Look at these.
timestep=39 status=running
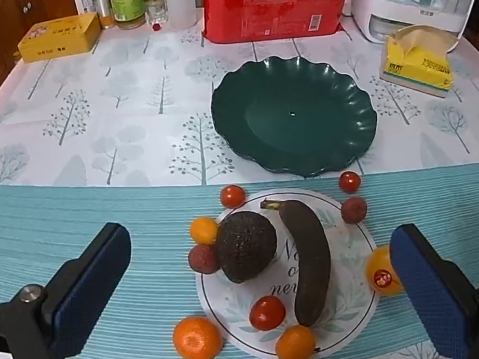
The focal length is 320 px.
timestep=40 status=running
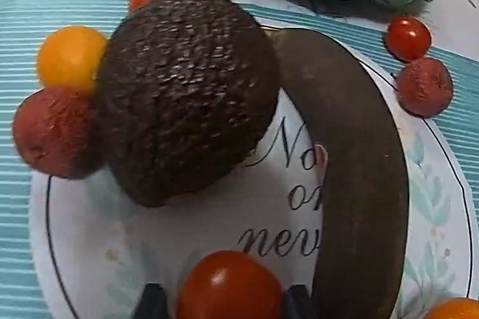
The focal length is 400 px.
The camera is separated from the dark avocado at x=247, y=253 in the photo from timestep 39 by 11 in.
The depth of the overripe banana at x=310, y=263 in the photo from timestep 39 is 12 in.
